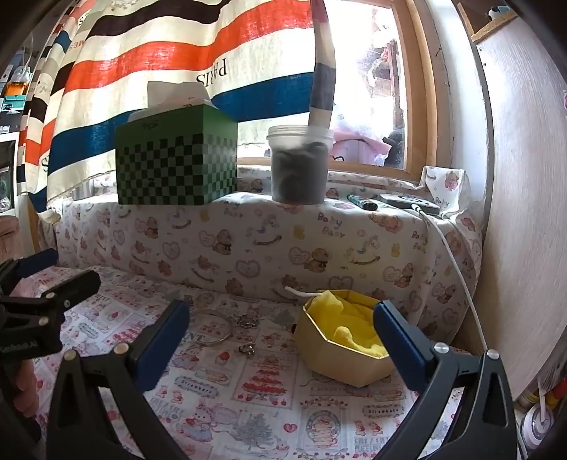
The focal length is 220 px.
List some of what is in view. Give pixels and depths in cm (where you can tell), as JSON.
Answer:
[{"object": "wooden panel", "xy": [525, 198]}, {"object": "lidded plastic tub", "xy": [299, 166], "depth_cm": 26.6}, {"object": "gold hexagonal jewelry box", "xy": [337, 349], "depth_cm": 15.8}, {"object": "phone", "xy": [428, 206], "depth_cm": 26.4}, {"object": "thin silver bangle", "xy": [216, 327]}, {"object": "white cable", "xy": [457, 269]}]

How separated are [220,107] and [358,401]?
45.2 centimetres

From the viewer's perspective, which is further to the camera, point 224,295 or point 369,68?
point 369,68

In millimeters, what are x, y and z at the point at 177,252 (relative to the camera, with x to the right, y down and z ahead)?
(-164, 21, 312)

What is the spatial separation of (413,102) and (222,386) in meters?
0.55

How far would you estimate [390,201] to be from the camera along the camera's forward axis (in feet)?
0.93

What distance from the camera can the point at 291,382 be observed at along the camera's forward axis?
0.562ft

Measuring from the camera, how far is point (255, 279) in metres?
0.30

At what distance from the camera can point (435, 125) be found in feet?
0.97

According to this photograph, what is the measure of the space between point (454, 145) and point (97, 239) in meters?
0.74

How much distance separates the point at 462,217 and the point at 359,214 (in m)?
0.17

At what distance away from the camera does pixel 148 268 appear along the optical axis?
1.088ft

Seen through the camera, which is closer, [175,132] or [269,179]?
[175,132]

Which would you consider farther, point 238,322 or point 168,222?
point 168,222

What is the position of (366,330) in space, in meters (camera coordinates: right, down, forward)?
(0.089, 0.097, 0.201)

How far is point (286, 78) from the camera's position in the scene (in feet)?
0.81

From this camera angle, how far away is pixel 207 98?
263 millimetres

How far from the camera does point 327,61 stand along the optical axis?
0.668ft
